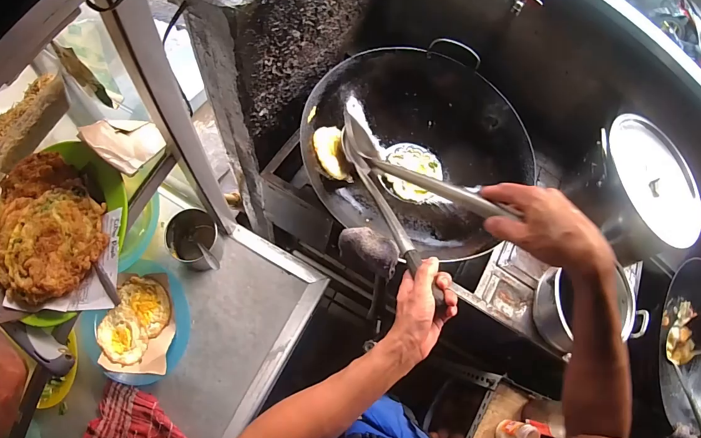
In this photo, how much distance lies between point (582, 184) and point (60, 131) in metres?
1.054

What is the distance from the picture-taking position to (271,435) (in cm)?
36.0

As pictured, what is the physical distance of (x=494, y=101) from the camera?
0.785 metres

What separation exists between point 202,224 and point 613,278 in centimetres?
62.2

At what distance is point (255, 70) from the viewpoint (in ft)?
1.872

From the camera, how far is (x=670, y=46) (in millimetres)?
561

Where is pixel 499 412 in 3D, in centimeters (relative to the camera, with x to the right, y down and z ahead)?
(29.9, 38.4, 65.7)

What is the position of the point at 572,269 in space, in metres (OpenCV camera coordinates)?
(0.199, 0.042, 0.301)

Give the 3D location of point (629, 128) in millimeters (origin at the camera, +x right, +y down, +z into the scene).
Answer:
(614, -213, 669)

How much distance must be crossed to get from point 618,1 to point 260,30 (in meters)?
0.744

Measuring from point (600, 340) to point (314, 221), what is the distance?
61.3 centimetres

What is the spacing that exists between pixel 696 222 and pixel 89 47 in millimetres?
1122

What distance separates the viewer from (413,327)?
435mm

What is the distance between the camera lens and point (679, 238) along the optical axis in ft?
1.875

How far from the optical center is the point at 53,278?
0.304 meters

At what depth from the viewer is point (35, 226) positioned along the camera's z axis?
322 millimetres

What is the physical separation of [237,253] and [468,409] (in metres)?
0.662

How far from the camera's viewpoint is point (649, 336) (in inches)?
30.43
